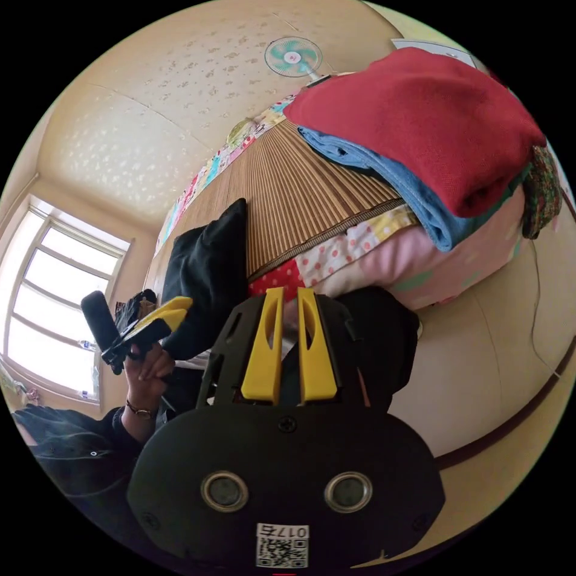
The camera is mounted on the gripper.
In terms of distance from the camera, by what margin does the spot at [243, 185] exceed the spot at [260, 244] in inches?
My estimate is 8.2 inches.
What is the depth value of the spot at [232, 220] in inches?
Depth: 14.9 inches.
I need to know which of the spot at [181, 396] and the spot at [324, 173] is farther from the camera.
I'd go with the spot at [181, 396].
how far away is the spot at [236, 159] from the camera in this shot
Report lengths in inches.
I'd say 31.8 inches.
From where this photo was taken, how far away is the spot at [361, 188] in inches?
Somewhere near 9.9 inches.
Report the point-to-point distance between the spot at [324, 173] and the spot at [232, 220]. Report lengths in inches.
9.3 inches
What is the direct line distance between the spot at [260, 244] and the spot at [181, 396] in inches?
Roughly 24.2 inches in a straight line.
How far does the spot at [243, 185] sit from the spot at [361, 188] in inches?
It comes to 18.4 inches.
